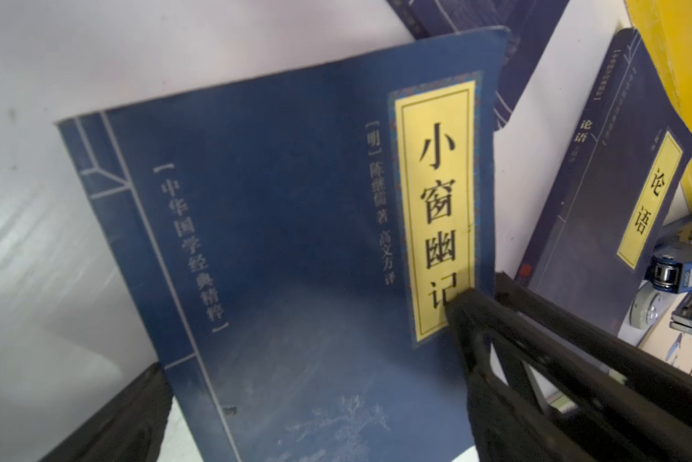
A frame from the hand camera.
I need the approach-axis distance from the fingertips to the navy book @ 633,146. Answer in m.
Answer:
0.142
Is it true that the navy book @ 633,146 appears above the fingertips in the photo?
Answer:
yes
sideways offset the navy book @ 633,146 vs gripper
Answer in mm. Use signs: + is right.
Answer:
218
